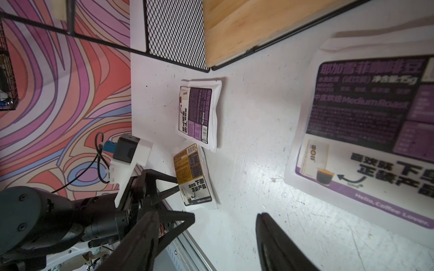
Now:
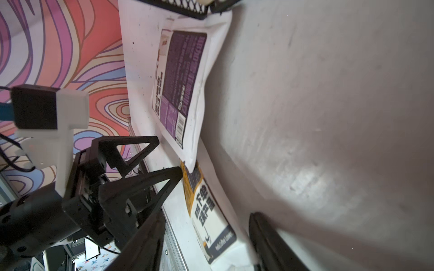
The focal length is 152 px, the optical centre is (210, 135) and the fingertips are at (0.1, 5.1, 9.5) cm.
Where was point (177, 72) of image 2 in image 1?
[198, 106]
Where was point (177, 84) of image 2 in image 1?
[198, 112]
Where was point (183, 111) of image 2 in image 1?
[205, 124]
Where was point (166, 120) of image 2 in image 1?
[193, 132]
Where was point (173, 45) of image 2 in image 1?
[192, 94]
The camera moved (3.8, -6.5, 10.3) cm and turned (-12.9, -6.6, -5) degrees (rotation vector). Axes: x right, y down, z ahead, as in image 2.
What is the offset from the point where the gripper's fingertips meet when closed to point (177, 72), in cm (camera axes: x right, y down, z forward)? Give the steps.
In image 1: (198, 106)
Lens distortion: small
With the camera's turn undone = (198, 106) rotated by (12.9, 6.6, 5) degrees = (220, 68)
Shift in x = 220 - 177 = 43 px
Pixels from centre = 220 - 210 = 10 px
Depth = (focal length · move right - pixels from centre · move ahead) / shift = (152 · 3.8 - 10 · 10.3) / 43 = (577.6 - 103) / 43 = 474.6 / 43 = 11.0 cm
Right of the camera ≈ -2.4 cm
Down from the camera ≈ -4.3 cm
Offset = (right, down, depth) - fingertips = (-2.4, -4.3, 11.0) - (0.1, 5.1, 9.5) = (-2.5, -9.4, 1.5) cm
If I closed now, would that point be between the fingertips? no
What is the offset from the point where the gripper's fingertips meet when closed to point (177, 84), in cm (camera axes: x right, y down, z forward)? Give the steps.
In image 1: (198, 112)
Lens distortion: small
With the camera's turn undone = (198, 112) rotated by (12.9, 6.6, 5) degrees = (219, 75)
Shift in x = 219 - 177 = 42 px
Pixels from centre = 219 - 210 = 9 px
Depth = (focal length · move right - pixels from centre · move ahead) / shift = (152 · 3.8 - 9 · 10.3) / 42 = (577.6 - 92.7) / 42 = 484.9 / 42 = 11.5 cm
Right of the camera ≈ -2.5 cm
Down from the camera ≈ -3.6 cm
Offset = (right, down, depth) - fingertips = (-2.5, -3.6, 11.5) - (0.1, 5.1, 9.5) = (-2.6, -8.7, 2.0) cm
If I closed now, would that point be between the fingertips? no
